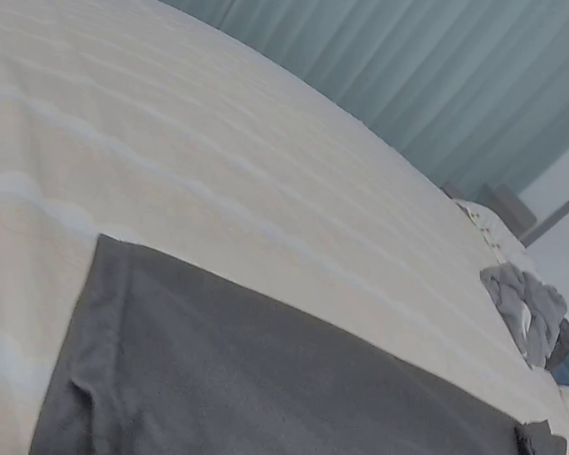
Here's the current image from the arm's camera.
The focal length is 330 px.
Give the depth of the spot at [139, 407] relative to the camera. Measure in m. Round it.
0.09
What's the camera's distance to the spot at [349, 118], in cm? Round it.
113
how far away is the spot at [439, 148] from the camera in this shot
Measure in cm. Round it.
171
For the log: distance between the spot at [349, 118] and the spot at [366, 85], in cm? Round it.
51
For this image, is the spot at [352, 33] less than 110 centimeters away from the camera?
no
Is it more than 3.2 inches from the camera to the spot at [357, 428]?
yes
